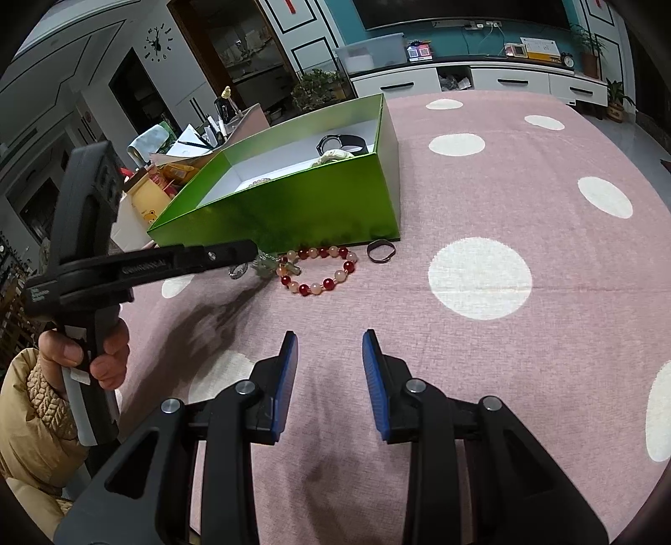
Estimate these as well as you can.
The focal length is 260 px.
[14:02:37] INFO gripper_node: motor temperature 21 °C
<question>What's the distance between the pink dotted tablecloth at (482, 201) and the spot at (335, 335), in centimeters? No need to be exact.</question>
<answer>Between the pink dotted tablecloth at (482, 201) and the spot at (335, 335), the distance is 16 cm.</answer>
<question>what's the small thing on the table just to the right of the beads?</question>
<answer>it's a dark ring.</answer>
<question>Camera distance of the pink dotted tablecloth at (482, 201), in centimeters? No need to be exact.</question>
<answer>From the lens, the pink dotted tablecloth at (482, 201) is about 19 cm away.</answer>
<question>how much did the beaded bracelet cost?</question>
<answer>can't tell from the photo</answer>
<question>Report the depth value at the spot at (335, 335). [centimeters] No need to be exact.</question>
<answer>From the lens, the spot at (335, 335) is about 16 cm away.</answer>
<question>Depth of the spot at (301, 375) from the viewer, in centimeters? No need to be exact.</question>
<answer>The depth at the spot at (301, 375) is 15 cm.</answer>
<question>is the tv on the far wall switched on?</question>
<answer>no, its screen is dark</answer>
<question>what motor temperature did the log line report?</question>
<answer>21 °C</answer>
